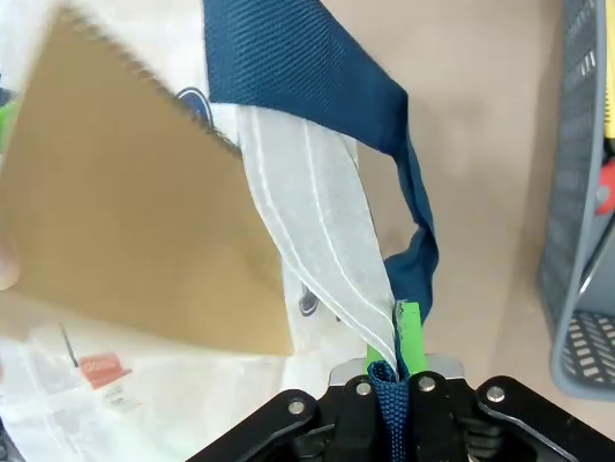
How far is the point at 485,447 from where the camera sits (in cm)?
9.3

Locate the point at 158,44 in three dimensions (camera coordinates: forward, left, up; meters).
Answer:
(0.378, 0.150, 0.187)

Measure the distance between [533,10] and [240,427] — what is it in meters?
0.333

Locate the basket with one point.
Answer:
(582, 216)

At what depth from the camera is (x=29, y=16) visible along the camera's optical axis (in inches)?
18.42

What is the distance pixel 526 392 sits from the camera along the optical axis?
0.091 metres

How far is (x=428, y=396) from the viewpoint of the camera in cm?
9.6

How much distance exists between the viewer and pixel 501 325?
11.68 inches

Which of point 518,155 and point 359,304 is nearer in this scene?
point 359,304

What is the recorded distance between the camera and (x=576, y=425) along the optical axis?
3.00 inches

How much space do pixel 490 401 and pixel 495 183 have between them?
0.765ft

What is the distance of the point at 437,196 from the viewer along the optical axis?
1.002 ft

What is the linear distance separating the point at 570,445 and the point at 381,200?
25.3 cm

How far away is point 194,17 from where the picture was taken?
362 mm

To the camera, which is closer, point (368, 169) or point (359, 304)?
point (359, 304)

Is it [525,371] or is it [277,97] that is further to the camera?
[525,371]

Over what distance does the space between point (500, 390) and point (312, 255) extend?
6.1 centimetres

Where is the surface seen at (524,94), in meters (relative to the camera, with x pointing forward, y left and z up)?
(0.273, -0.160, 0.102)
